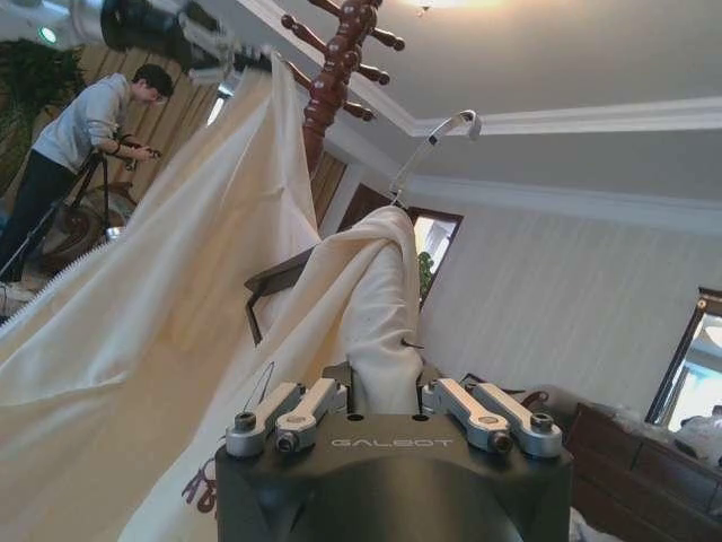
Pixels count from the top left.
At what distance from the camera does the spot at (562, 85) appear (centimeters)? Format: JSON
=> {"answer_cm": 279.9}
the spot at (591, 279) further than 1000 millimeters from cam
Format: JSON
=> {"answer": true}
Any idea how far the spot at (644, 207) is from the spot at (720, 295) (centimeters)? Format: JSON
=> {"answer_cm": 93.0}
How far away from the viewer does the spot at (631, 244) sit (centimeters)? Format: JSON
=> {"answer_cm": 343.0}
